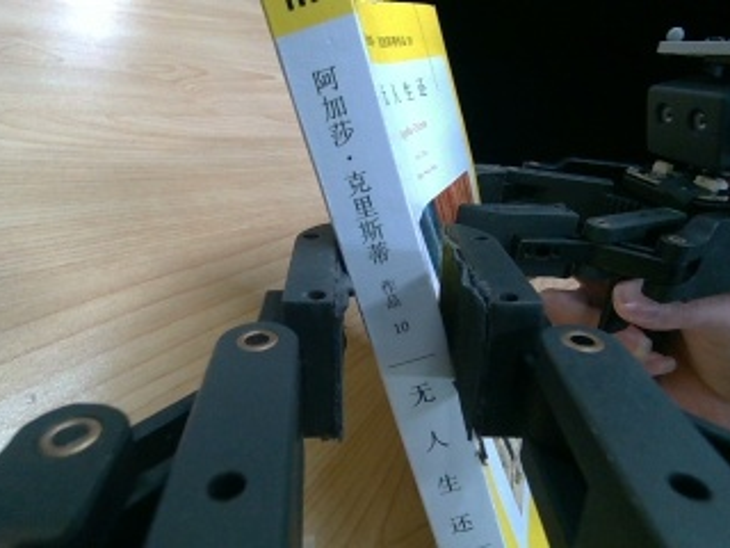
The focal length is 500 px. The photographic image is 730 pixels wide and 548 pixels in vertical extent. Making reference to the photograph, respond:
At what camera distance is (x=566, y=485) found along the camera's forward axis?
2.64 inches

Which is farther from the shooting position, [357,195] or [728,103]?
[728,103]

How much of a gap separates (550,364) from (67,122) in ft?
0.822

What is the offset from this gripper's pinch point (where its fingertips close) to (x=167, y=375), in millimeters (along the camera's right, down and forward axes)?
(-79, 34, 63)

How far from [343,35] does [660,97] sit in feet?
0.620

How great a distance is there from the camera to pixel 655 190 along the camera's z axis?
0.204 metres

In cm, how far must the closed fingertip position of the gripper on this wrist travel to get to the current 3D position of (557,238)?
8.4

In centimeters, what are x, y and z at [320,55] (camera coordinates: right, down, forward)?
(-0.8, -3.9, 8.9)

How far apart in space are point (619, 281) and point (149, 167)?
0.219 meters

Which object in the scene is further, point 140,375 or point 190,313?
point 190,313

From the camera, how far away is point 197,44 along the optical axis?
368 millimetres

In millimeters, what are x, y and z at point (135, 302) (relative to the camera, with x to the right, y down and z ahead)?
(-87, 11, 187)

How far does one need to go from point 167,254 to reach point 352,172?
14.7cm

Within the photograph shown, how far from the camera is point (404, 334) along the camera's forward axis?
100mm

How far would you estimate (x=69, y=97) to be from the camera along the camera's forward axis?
0.247 metres

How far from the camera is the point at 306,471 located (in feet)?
0.586

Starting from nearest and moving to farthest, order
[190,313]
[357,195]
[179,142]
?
1. [357,195]
2. [190,313]
3. [179,142]

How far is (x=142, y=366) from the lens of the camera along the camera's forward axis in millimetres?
171

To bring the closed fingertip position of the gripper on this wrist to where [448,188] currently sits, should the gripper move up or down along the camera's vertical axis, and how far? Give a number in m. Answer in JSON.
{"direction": "up", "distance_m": 0.028}

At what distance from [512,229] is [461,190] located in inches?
0.89

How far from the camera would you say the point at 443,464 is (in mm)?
107

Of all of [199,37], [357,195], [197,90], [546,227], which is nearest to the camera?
[357,195]

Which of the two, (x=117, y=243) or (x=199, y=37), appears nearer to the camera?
(x=117, y=243)

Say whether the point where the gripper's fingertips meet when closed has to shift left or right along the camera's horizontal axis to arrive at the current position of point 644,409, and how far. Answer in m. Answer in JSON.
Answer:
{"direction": "right", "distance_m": 0.023}

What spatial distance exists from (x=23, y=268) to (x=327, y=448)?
0.127 m

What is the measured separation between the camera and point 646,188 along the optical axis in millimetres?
210

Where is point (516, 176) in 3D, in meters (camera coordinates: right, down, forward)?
(0.070, -0.045, 0.228)
